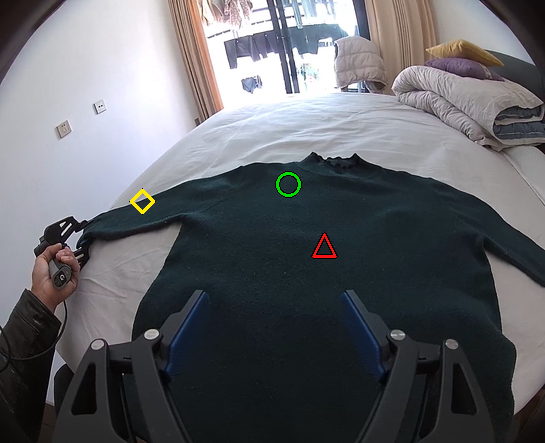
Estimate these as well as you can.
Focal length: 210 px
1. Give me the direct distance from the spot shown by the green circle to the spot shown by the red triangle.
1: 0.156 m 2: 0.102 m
1: 0.156 m
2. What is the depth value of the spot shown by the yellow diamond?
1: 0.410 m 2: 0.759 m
1: 0.410 m
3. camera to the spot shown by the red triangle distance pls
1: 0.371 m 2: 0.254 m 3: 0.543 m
2: 0.254 m
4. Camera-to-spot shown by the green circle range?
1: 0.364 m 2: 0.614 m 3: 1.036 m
1: 0.364 m
